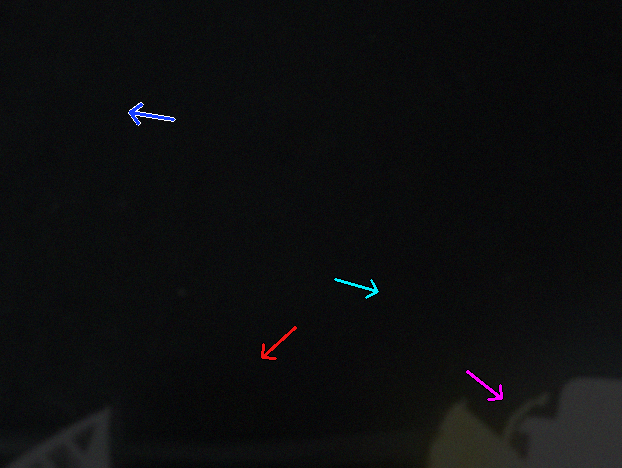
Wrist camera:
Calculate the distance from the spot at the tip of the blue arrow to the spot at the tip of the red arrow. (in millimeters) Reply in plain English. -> Close to 46 millimetres.
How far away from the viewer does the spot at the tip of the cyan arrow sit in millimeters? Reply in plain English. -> 160 millimetres.
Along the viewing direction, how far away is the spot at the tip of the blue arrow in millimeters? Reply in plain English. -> The camera is 153 millimetres from the spot at the tip of the blue arrow.
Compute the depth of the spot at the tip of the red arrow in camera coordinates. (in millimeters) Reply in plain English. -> I'd estimate 153 millimetres.
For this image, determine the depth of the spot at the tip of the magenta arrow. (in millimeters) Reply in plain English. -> Approximately 163 millimetres.
